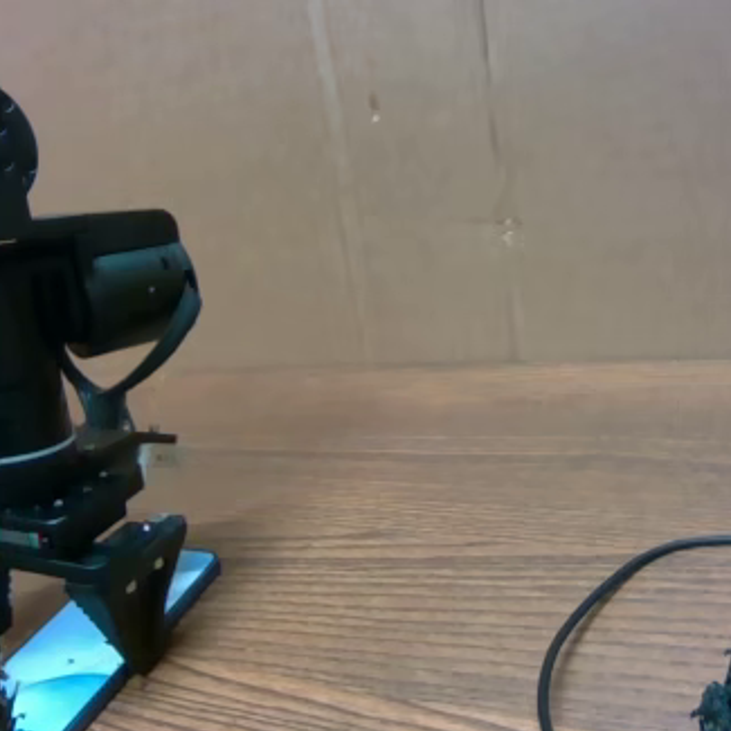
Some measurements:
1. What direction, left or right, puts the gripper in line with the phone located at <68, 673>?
Left
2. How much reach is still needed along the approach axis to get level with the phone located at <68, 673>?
Approximately 7.6 in
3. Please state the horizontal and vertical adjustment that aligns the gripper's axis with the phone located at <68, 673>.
Left: 5.9 in, down: 7.7 in
